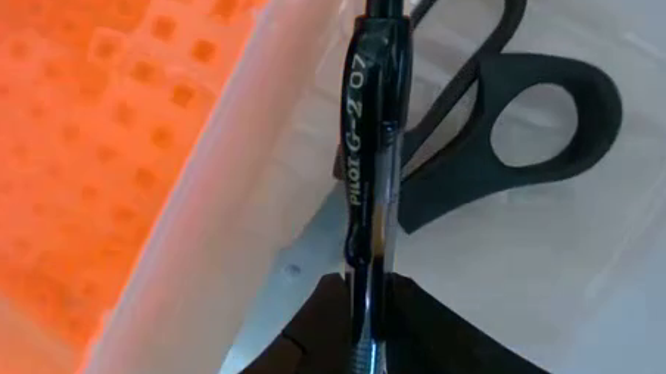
Nearer to camera: the black pen at (369, 178), or the point at (313, 16)?
Answer: the black pen at (369, 178)
Pick the farther one: the point at (311, 27) or the point at (40, 351).
Answer: the point at (40, 351)
What's the camera depth reading for the point at (292, 155)?
Answer: 15.7 centimeters
Can you tell me whether the point at (484, 161) or the point at (153, 320) is closer to the camera?
Answer: the point at (484, 161)
Estimate the camera's range to the point at (261, 170).
Answer: 15.8 centimeters
